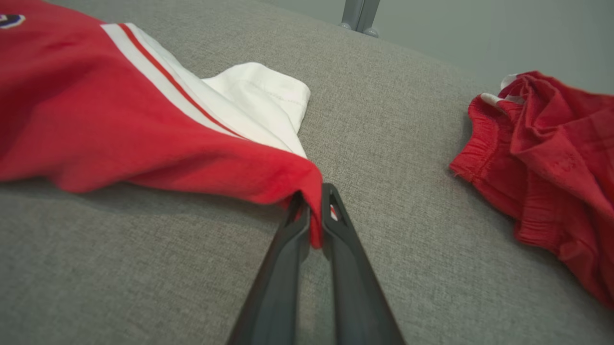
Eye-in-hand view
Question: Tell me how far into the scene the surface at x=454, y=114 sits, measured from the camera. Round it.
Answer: 8 inches

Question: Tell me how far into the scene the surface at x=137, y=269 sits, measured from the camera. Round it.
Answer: 4 inches

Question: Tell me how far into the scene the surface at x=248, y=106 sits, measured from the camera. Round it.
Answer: 6 inches

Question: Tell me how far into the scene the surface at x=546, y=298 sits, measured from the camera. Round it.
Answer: 5 inches

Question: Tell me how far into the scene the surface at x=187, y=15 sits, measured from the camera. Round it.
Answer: 9 inches

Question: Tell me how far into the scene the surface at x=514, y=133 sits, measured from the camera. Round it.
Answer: 5 inches

